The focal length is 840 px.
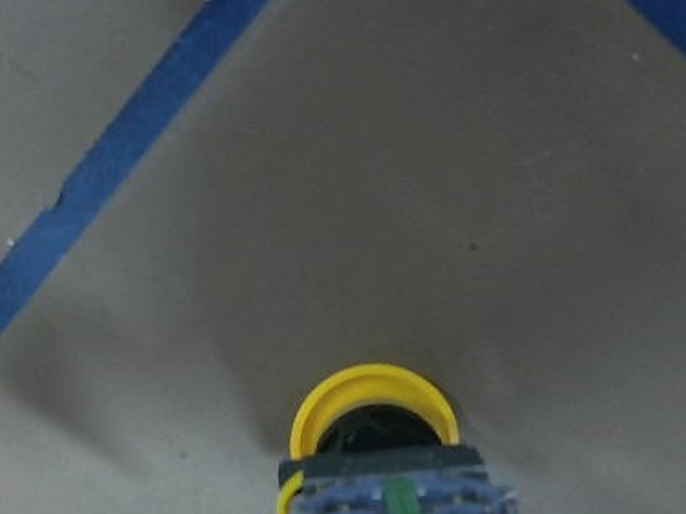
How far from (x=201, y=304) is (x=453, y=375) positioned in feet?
0.199

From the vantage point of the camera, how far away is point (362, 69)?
185 millimetres

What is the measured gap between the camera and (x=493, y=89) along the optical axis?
187 millimetres

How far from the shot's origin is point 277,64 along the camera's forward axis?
0.183 m

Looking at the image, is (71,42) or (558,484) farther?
(558,484)

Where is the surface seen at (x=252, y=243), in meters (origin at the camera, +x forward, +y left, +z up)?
(0.189, 0.020, 0.003)

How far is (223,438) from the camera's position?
196 mm

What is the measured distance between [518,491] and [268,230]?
0.086m

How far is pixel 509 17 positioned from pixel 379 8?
2.8 cm

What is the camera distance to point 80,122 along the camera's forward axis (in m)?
0.182

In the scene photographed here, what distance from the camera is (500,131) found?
0.619 feet

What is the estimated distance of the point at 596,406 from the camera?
0.201 m

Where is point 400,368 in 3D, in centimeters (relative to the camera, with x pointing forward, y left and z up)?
(18.9, -1.3, -2.5)

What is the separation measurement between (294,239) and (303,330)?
0.021 metres

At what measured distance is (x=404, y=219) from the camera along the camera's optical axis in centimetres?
19.0

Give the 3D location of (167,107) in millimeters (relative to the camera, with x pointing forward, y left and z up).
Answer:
(183, 39, 33)

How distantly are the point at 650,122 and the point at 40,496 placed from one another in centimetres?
16.4

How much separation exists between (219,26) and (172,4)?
0.011m

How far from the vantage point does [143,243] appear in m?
0.187
